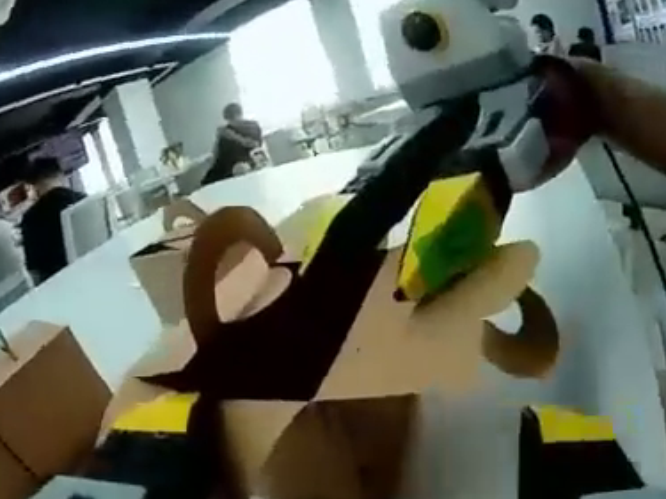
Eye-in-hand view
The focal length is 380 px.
What's farther from the viewpoint: the surface at (370, 274) or the surface at (597, 229)?
The surface at (597, 229)
quick check: the surface at (425, 331) or the surface at (515, 105) closer to cam?
The surface at (425, 331)
The surface at (59, 391) or the surface at (464, 491), which one's closer?
The surface at (464, 491)
how far is it the surface at (597, 229) to the surface at (443, 235)
Give it in millimetres.
251 mm
What distance is there between the surface at (515, 105) and the surface at (370, 274)? Give it in millimetres.
102 mm
How far from the camera would you say the surface at (443, 235) is? Give it in millimetres.
120 mm
Now find how far the surface at (425, 331) is from the surface at (464, 491). Give it in millimetres.
83 mm
